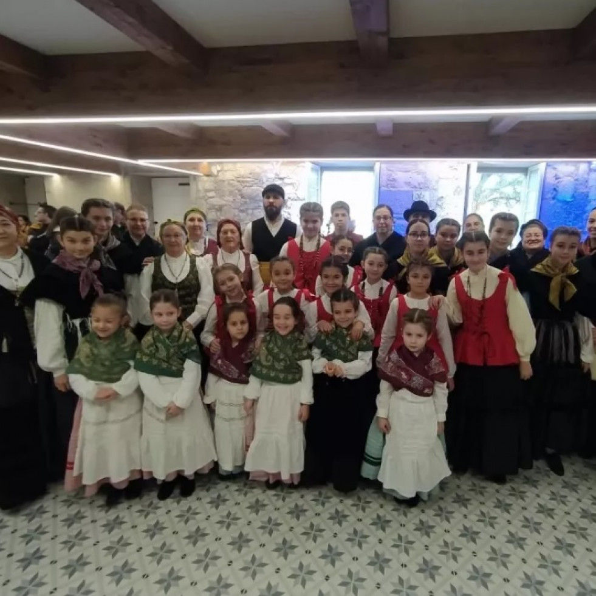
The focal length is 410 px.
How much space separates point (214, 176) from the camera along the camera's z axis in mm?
6227

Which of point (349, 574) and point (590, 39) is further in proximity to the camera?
point (590, 39)

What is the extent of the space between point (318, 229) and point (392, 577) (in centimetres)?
194

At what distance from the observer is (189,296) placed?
235 cm

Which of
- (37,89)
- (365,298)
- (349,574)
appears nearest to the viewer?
(349,574)

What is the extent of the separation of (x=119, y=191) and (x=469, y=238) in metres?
6.30

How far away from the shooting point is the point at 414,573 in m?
1.70

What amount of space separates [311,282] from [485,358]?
3.79ft

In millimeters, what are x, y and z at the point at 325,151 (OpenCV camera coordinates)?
(325, -1701, 4770)

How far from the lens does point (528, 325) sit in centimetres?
208

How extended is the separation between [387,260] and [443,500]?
132 cm

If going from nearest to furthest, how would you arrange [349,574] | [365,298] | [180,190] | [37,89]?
[349,574], [365,298], [37,89], [180,190]

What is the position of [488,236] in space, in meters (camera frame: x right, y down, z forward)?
(1.12, -0.36, 2.41)

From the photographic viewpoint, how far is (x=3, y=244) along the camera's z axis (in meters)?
1.91

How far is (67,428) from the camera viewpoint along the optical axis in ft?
7.06

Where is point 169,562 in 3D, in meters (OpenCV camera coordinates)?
(-0.55, 1.13, 1.75)

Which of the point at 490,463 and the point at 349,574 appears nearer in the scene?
the point at 349,574

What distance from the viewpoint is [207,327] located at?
2.26 metres

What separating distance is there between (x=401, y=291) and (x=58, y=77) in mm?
2759

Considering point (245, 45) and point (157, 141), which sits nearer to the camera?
point (245, 45)

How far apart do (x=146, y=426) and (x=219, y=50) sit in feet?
7.49

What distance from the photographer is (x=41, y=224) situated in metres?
4.03

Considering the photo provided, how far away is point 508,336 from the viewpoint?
214cm
